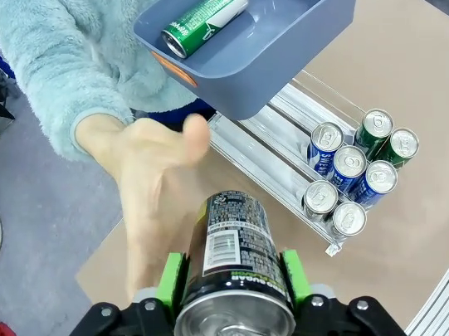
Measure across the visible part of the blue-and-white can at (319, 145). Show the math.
Physical span ~ 4.2 cm
Edge pixels: (310, 141), (334, 152)
Span in the image = sqrt((334 - 310)**2 + (152 - 141)**2) = 26 px
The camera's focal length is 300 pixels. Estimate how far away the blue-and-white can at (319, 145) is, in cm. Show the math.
Depth = focal length * physical span / span in the image = 300 * 4.2 / 26 = 48.5 cm
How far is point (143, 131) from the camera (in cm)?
24.3
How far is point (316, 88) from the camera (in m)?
0.62
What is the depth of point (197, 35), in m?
0.38
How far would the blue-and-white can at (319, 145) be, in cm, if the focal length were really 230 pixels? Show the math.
Depth = focal length * physical span / span in the image = 230 * 4.2 / 26 = 37.2 cm
